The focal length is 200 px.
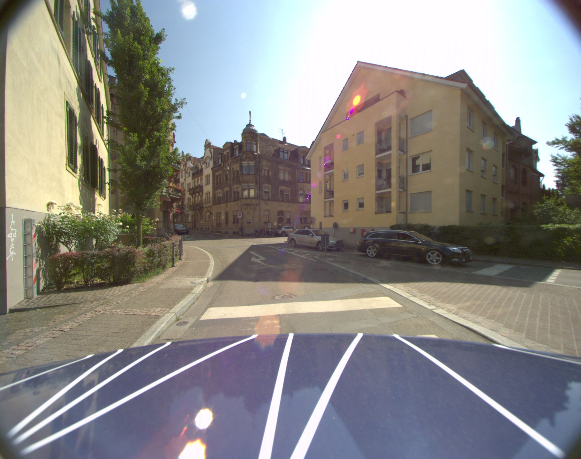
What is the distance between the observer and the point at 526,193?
21805 millimetres

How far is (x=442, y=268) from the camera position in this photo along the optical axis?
8226 millimetres

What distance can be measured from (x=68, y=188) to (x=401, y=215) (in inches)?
682

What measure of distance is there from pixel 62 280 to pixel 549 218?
23646mm

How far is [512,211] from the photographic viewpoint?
68.8 feet

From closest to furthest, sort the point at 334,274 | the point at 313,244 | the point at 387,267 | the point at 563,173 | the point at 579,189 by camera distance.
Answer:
the point at 334,274 → the point at 387,267 → the point at 313,244 → the point at 563,173 → the point at 579,189

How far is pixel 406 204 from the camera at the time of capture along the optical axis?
15.4 m

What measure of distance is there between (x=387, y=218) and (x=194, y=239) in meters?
21.1

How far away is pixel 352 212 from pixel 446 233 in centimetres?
721

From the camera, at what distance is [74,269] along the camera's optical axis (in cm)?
449

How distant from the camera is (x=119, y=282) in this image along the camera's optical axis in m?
4.92

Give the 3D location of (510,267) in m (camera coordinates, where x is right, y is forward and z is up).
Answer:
(9.54, 8.87, -1.53)

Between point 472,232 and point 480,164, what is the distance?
7500 mm

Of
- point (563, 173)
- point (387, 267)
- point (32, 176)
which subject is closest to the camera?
point (32, 176)

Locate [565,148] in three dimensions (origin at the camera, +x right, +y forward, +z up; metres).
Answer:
(17.96, 13.39, 5.44)

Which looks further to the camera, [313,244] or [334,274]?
[313,244]

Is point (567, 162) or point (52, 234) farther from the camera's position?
point (567, 162)

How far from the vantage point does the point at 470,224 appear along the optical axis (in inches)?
546

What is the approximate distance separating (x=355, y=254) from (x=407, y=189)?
6.92 m

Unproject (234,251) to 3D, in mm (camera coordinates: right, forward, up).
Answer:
(-3876, 13910, -1364)

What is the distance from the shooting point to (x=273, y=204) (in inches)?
1246

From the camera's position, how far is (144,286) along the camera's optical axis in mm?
5433

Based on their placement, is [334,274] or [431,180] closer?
[334,274]
